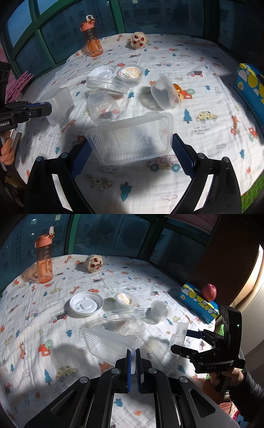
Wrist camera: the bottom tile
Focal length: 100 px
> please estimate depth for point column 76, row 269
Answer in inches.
Approximately 15.2 inches
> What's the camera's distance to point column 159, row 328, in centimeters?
Approximately 29.1 centimeters
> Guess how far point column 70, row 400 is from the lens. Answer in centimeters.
Approximately 4.3 centimeters
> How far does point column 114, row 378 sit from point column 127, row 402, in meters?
Approximately 0.123 meters
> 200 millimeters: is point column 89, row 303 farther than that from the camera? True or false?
True
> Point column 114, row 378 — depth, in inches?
Approximately 2.8 inches
